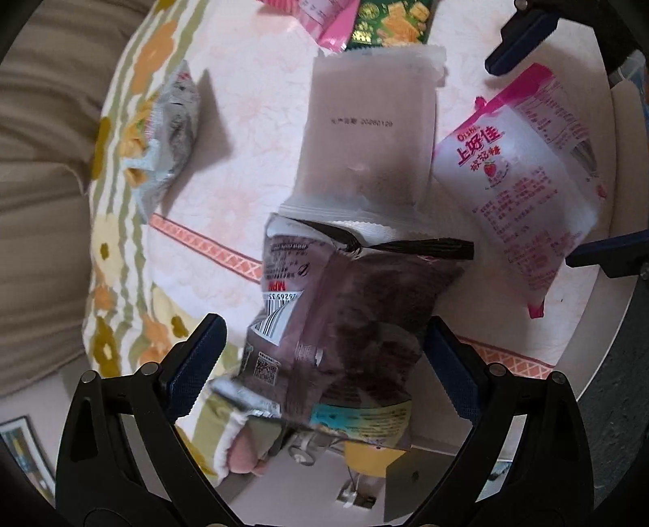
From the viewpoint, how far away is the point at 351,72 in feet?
0.359

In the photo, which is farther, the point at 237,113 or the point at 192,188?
the point at 192,188

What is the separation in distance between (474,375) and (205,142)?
235 mm

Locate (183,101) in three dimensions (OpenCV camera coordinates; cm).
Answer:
(-10.5, -10.9, 13.9)

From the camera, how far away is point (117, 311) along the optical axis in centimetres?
70.3

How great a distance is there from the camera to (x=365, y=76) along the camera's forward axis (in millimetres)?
106

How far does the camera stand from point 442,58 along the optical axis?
0.337 ft

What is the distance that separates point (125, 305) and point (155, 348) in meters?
0.236

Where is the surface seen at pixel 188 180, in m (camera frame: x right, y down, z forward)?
(-0.123, -0.061, 0.195)

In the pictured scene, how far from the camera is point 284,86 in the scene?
0.149 meters

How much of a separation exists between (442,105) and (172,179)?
0.705ft

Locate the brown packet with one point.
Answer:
(349, 324)

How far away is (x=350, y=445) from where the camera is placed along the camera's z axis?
52.9cm

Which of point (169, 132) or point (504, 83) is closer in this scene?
point (504, 83)

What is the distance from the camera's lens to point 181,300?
21.6cm

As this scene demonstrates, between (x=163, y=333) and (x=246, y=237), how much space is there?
58.4 cm

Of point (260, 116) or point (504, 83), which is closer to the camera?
point (504, 83)

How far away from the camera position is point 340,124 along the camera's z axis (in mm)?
113
